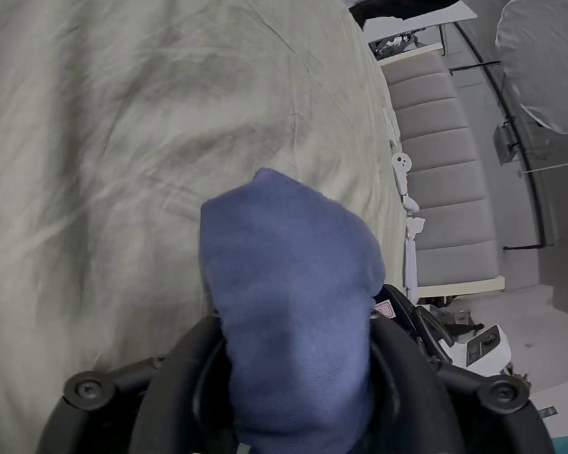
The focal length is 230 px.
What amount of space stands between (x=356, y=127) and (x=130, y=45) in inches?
12.84

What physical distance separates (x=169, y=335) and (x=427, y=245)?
3.195 feet

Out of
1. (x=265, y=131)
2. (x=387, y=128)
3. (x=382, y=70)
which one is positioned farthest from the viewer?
(x=382, y=70)

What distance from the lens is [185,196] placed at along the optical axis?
0.283 feet

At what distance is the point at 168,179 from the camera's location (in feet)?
0.26

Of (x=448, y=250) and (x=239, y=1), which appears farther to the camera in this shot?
(x=448, y=250)

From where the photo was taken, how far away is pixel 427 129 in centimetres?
82.4

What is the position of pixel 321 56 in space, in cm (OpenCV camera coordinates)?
(4.4, -21.2, 23.7)

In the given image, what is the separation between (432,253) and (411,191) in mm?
273

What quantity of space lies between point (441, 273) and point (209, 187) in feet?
3.21

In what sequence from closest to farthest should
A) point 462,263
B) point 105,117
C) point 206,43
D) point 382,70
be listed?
point 105,117, point 206,43, point 462,263, point 382,70

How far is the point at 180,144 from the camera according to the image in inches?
3.30

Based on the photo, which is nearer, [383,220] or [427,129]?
[383,220]

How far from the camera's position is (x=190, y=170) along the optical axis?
8.8cm

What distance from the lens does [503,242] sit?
668 mm

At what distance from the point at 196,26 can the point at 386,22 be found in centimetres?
314.6

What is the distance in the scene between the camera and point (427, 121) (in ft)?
2.70

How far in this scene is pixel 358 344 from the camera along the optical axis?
0.08m

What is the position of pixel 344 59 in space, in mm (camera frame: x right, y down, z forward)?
(106, -297, 338)

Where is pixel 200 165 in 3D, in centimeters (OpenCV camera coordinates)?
(-3.5, -2.5, 9.2)

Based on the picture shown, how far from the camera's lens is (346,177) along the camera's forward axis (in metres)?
0.25

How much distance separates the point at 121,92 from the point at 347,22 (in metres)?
0.75

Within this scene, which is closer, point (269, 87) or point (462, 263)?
point (269, 87)
